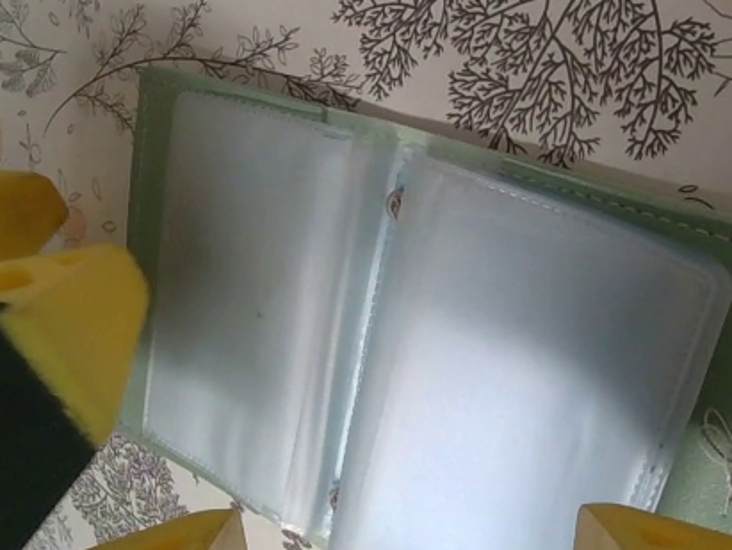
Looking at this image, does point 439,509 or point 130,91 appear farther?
point 130,91

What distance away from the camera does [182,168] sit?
18.1 cm

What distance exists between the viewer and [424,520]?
147 mm

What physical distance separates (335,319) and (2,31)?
17.2 centimetres

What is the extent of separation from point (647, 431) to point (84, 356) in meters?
0.105

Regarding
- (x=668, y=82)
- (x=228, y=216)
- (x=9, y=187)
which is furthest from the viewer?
(x=9, y=187)

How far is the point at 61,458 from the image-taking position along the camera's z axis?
0.136 metres

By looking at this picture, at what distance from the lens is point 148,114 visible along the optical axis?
194 mm

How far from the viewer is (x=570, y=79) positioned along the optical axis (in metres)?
0.121

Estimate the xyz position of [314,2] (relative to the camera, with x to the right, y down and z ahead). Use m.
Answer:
(-0.011, -0.060, 0.155)

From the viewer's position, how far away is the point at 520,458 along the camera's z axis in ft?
0.434

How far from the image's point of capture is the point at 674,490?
11.8cm

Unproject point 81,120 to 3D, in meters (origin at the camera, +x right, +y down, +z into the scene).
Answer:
(-0.087, -0.047, 0.216)

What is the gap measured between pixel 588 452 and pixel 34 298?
10.4 cm

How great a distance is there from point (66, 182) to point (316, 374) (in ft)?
0.395

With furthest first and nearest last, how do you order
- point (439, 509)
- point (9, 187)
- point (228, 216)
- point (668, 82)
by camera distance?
point (9, 187) → point (228, 216) → point (439, 509) → point (668, 82)

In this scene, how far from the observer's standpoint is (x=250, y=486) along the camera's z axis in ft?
0.608

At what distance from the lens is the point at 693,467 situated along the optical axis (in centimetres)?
11.6

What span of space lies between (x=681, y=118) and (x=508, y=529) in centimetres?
8.4

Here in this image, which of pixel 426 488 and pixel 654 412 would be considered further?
pixel 426 488

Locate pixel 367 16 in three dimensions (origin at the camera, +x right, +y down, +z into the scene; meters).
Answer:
(0.000, -0.054, 0.146)

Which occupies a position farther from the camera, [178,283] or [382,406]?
[178,283]

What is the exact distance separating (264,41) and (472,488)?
111mm
